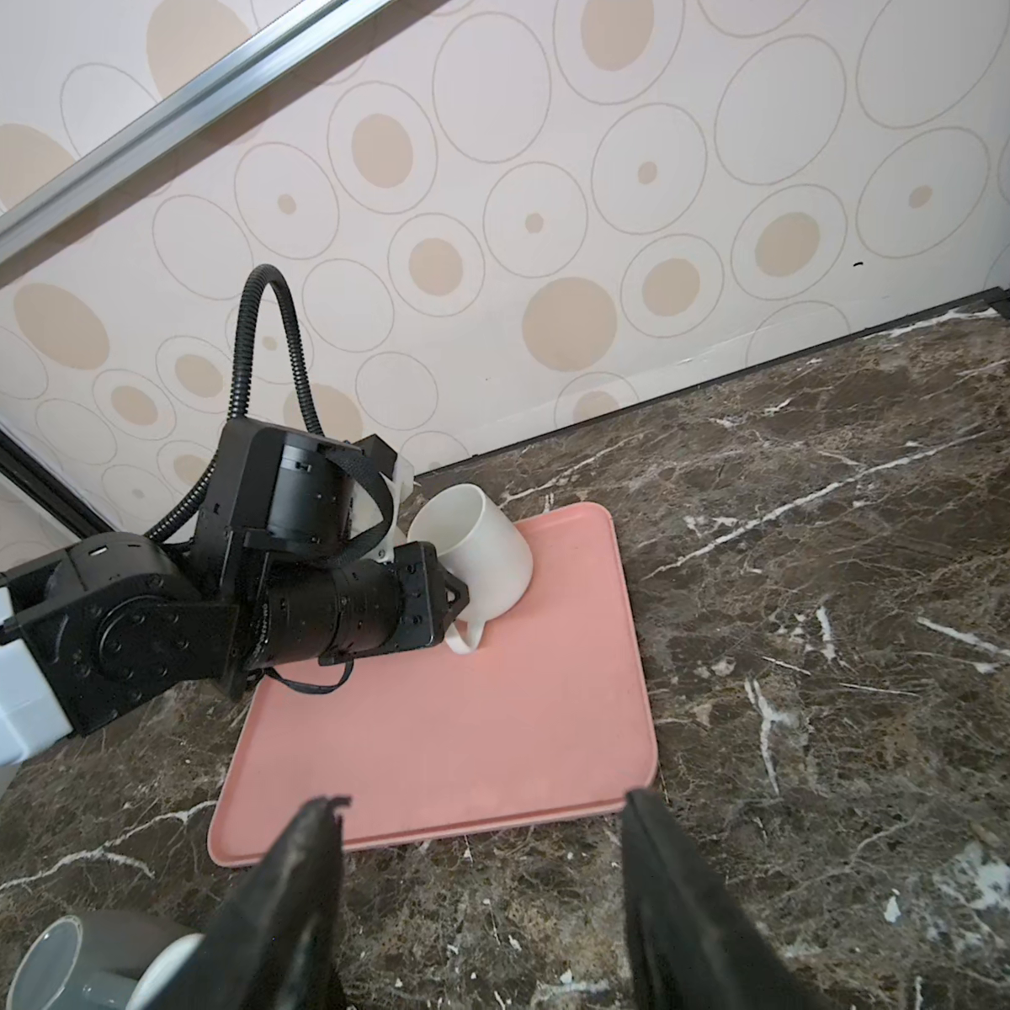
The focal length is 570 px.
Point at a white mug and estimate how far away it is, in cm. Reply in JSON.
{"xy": [477, 556], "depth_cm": 48.3}
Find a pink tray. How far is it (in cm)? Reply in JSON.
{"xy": [460, 726], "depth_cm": 45.3}
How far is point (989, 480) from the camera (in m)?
0.409
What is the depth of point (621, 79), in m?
0.481
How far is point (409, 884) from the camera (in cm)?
39.2
